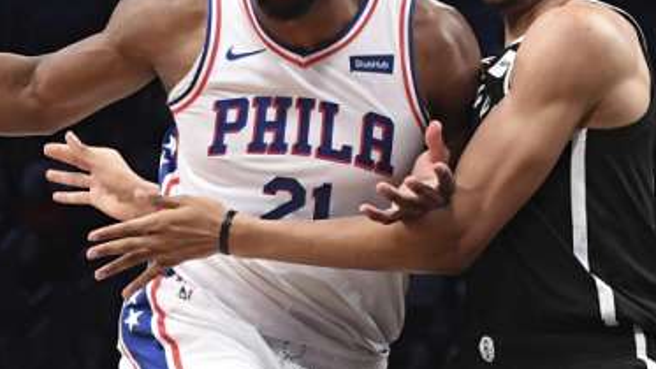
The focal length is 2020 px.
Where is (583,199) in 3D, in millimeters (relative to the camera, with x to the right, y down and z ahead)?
(543, 32, 4309)

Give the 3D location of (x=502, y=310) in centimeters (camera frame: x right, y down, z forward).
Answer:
(38, 27, 440)

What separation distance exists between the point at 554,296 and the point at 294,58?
0.98 metres

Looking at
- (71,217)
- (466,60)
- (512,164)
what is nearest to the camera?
(512,164)

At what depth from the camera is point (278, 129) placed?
4.88m

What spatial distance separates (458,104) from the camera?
16.3 feet

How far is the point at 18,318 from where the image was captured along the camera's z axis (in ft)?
54.9

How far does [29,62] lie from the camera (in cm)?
525

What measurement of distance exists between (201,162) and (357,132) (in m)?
0.39

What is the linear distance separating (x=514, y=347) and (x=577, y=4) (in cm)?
75

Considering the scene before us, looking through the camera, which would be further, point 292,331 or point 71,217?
point 71,217

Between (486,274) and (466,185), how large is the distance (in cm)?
28

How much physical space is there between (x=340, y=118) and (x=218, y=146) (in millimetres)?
302

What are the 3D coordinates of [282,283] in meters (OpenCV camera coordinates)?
(-0.11, 0.24, 4.89)

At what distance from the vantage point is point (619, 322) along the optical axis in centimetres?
430

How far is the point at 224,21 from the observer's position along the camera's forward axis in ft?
16.2

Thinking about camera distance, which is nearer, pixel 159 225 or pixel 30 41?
pixel 159 225

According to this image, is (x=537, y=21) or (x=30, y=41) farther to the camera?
(x=30, y=41)

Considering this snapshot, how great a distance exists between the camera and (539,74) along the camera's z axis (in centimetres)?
422

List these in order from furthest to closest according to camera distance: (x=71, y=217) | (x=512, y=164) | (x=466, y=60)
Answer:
(x=71, y=217) → (x=466, y=60) → (x=512, y=164)

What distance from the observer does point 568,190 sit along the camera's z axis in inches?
170

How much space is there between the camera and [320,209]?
488cm

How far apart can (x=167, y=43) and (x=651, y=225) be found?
4.36ft
